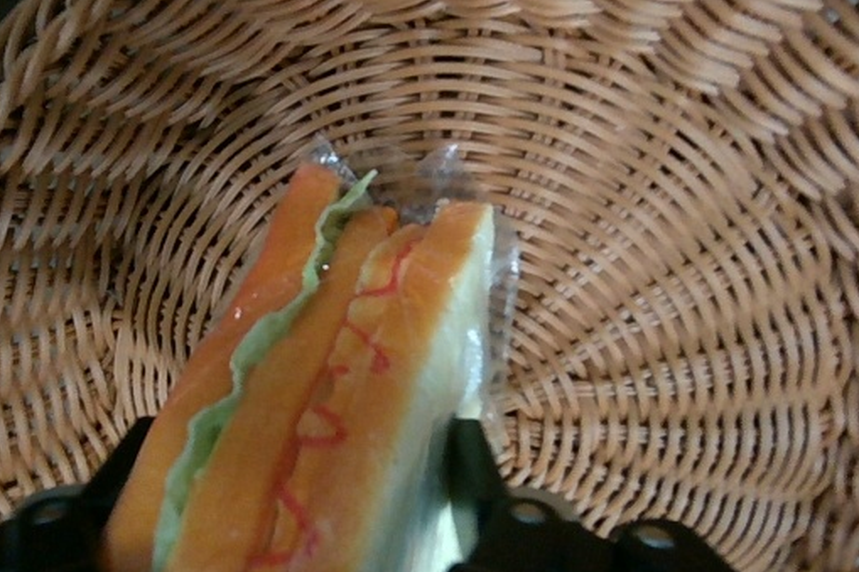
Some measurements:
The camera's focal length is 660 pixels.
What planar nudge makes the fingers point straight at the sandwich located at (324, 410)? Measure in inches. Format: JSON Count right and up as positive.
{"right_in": 0.2, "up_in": 1.0}

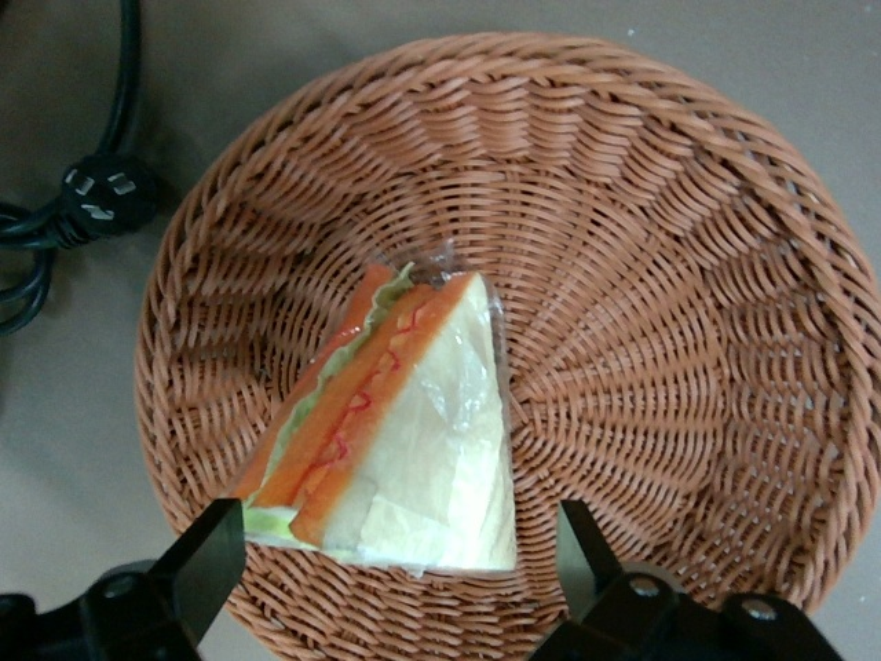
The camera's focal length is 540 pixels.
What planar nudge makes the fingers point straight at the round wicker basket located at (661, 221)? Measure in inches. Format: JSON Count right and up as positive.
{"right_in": 4.0, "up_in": 3.5}

